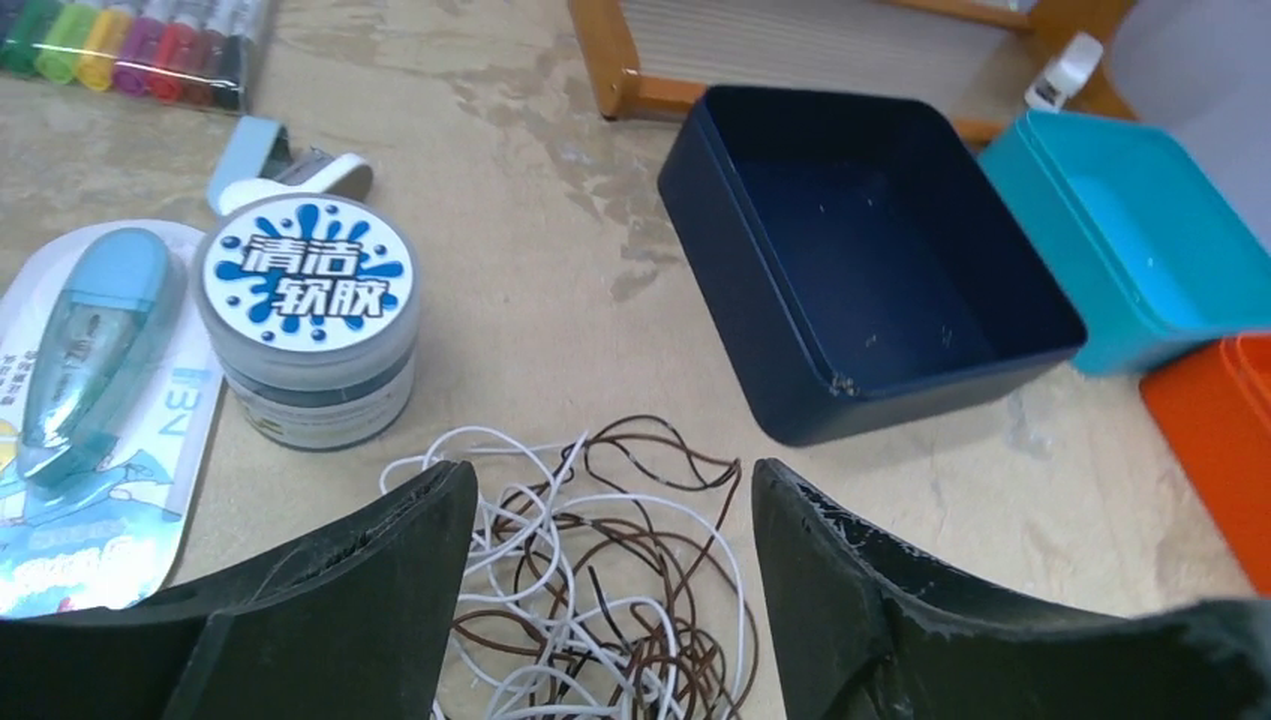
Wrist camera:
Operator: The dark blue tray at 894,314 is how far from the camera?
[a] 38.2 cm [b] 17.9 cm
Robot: [a]
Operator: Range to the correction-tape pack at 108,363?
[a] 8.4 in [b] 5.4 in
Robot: [a]
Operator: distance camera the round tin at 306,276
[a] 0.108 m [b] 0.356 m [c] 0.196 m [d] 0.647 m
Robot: [c]
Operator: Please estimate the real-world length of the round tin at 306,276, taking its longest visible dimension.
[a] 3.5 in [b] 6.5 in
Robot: [a]
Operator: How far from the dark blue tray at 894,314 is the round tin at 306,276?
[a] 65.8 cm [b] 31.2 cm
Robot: [b]
